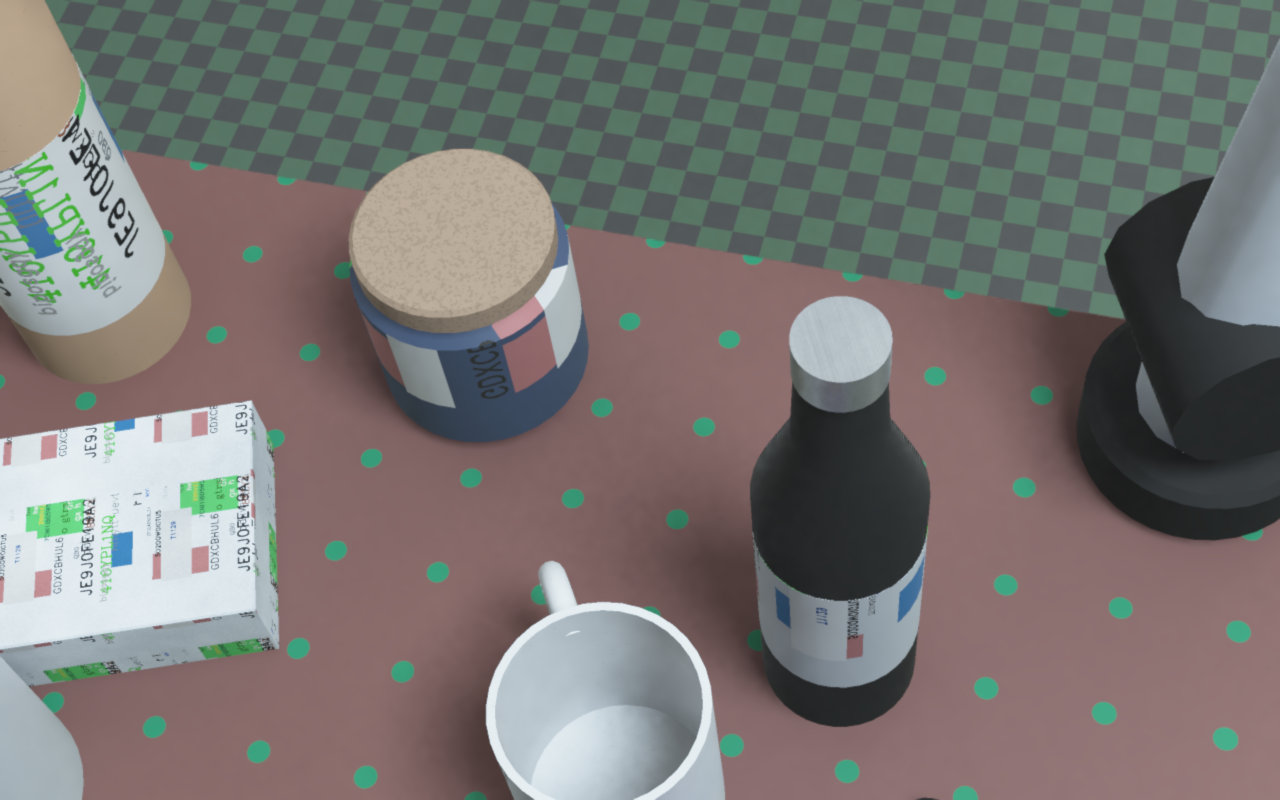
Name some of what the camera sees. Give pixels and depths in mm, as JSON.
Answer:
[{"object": "jar", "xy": [469, 294], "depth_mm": 738}]

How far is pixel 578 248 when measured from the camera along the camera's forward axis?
86.7 cm

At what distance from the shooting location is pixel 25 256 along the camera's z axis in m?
0.767

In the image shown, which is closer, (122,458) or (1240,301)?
(1240,301)

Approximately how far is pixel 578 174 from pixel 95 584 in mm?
966

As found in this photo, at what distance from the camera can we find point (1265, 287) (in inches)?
25.56

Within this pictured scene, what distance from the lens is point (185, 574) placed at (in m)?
0.753

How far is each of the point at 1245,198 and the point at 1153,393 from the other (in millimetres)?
125

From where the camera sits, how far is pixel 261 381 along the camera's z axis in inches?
33.23

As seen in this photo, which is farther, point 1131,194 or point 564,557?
point 1131,194

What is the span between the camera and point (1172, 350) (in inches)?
27.01

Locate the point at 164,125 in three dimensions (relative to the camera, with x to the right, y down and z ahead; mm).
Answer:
(-434, -251, 1738)

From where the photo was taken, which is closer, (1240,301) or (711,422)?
(1240,301)

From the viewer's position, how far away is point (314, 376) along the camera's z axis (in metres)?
0.843

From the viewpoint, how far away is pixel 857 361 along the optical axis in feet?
1.810

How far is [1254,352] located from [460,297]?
294 millimetres

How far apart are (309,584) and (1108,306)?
0.933 m

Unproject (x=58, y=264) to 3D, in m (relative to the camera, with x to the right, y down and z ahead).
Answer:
(-0.237, -0.055, 0.776)
